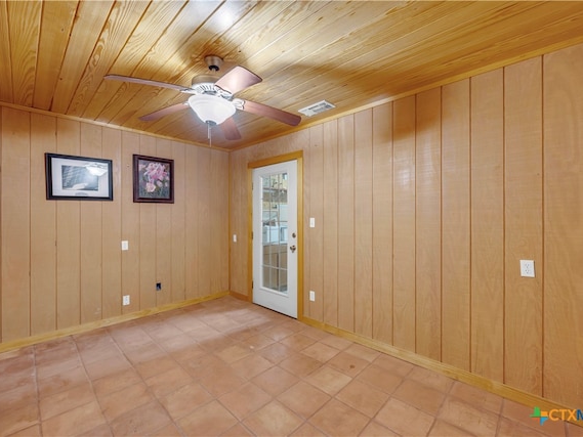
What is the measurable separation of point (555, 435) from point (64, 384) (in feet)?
11.4

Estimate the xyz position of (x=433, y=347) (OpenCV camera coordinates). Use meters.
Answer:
(1.25, 1.13, 2.40)

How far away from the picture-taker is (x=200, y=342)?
289 cm

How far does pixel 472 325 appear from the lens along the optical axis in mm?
2207

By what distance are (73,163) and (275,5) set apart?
2.94 metres

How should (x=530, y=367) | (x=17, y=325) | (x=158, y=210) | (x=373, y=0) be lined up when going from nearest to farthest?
1. (x=373, y=0)
2. (x=530, y=367)
3. (x=17, y=325)
4. (x=158, y=210)

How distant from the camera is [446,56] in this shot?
77.3 inches

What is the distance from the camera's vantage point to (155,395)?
2.04 m

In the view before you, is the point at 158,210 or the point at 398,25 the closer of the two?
the point at 398,25

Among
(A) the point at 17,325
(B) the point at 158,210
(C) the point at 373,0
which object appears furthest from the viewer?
(B) the point at 158,210

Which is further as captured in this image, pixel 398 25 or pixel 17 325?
pixel 17 325

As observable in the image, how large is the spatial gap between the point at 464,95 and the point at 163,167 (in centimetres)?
357

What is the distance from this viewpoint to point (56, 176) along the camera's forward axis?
298cm

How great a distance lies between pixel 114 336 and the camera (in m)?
3.03

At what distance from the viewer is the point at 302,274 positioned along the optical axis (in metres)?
3.45

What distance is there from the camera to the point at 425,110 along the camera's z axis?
7.96ft

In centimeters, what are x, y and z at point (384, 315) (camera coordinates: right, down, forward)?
(92, 97, 271)

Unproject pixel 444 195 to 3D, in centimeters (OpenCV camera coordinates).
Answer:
(131, -19, 234)

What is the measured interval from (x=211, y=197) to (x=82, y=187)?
65.1 inches

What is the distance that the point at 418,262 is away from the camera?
2.49 meters

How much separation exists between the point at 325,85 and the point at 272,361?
2530 mm

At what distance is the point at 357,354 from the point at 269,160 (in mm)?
2613
